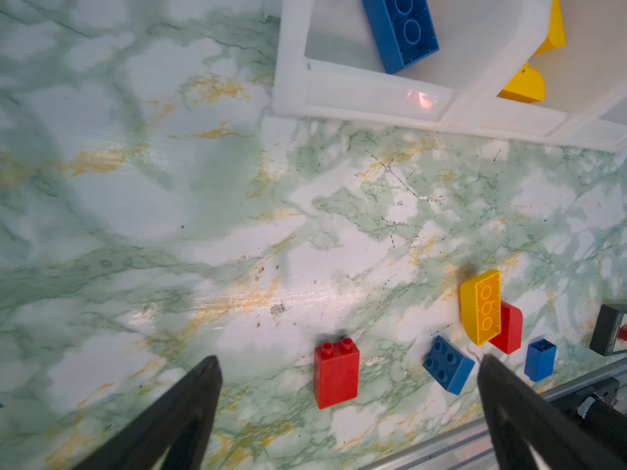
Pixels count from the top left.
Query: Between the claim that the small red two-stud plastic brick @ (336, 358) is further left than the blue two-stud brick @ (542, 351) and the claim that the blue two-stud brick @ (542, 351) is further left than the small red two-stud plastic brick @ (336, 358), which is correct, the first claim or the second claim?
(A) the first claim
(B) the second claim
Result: (A) the first claim
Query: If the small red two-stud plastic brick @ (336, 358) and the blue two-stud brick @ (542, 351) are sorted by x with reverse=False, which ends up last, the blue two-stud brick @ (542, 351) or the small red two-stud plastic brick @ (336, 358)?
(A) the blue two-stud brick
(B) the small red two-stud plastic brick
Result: (A) the blue two-stud brick
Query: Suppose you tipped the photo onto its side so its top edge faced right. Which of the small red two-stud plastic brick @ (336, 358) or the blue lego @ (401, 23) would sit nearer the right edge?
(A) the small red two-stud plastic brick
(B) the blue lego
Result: (B) the blue lego
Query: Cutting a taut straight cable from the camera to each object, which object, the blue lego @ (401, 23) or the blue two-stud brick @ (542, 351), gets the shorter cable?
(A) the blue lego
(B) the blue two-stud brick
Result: (A) the blue lego
